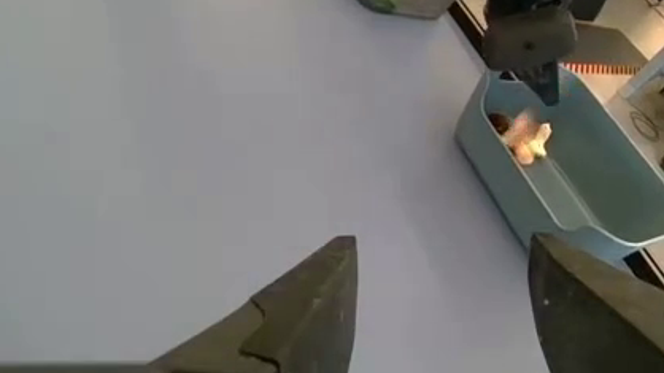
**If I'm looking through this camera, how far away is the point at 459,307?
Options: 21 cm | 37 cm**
37 cm

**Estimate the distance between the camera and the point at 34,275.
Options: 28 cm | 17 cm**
28 cm

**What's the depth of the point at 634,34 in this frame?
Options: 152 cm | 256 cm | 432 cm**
432 cm

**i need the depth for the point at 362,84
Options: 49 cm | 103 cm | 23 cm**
49 cm

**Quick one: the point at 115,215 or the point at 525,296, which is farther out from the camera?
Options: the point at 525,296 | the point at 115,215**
the point at 525,296

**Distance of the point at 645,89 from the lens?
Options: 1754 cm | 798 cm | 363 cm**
363 cm

